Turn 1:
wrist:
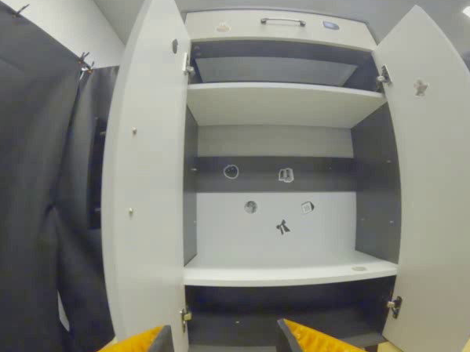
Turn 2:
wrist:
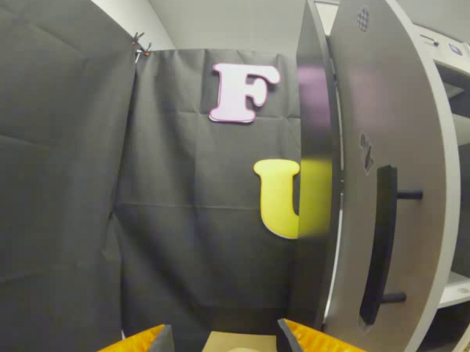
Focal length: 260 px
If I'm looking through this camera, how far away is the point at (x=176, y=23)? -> 2.270 m.
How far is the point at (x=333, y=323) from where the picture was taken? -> 0.347 m.
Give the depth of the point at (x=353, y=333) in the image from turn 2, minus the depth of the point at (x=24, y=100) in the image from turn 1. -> -0.493 m.
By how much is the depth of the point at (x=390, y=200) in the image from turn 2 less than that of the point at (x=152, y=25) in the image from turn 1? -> 0.141 m.
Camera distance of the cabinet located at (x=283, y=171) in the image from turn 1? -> 0.751 m.
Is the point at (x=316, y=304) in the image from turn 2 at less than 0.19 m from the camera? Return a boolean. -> False
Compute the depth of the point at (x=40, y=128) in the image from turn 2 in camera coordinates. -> 0.531 m.
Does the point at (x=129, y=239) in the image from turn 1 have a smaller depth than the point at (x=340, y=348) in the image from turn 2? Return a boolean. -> False
